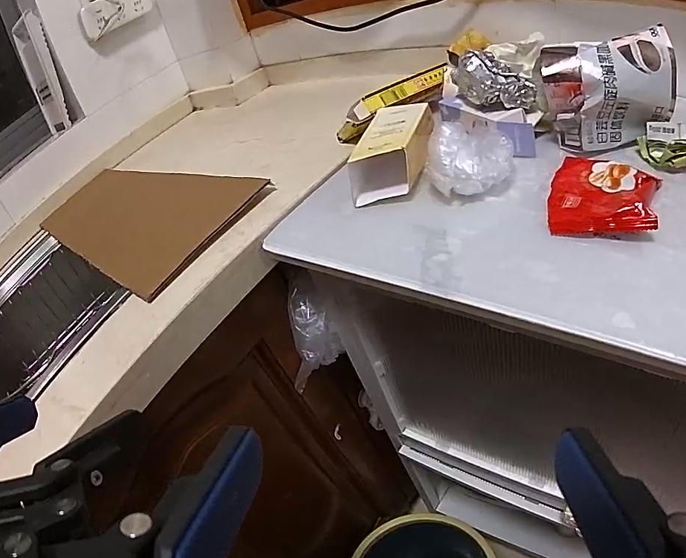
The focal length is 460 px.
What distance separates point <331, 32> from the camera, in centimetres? 66
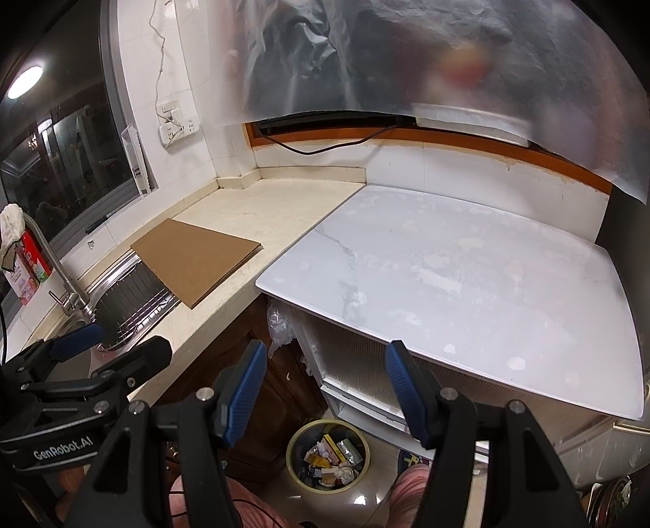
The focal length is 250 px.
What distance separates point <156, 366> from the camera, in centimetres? 10
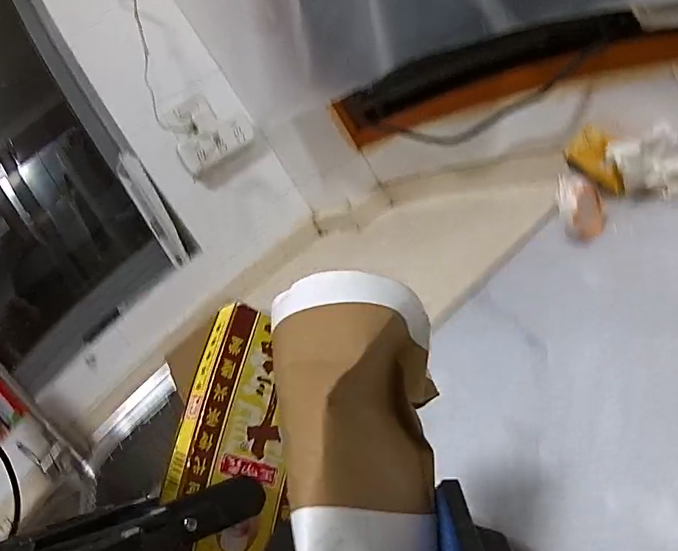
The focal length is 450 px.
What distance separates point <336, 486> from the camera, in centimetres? 8
